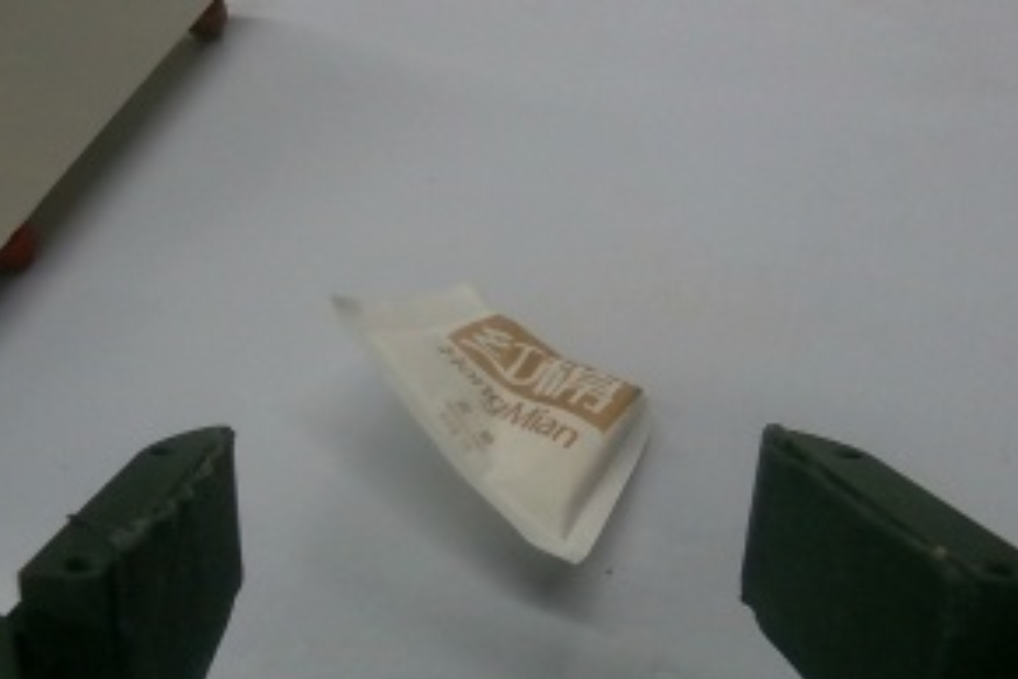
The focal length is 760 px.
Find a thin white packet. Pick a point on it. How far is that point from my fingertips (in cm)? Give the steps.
Where the fingertips would meet: pixel (482, 464), depth ~ 11.2 cm
Thin white packet: pixel (533, 421), depth ~ 15.0 cm
Forward = object depth - fingertip depth = 15.0 - 11.2 = 3.8 cm
Right of the fingertips ~ 1.3 cm
Down from the fingertips ~ -0.6 cm
Straight-line distance = sqrt(forward**2 + right**2 + down**2) = sqrt(3.8**2 + 1.3**2 + (-0.6)**2) = 4.1 cm
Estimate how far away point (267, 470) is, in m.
0.16
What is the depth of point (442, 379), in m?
0.15
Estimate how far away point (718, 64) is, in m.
0.24
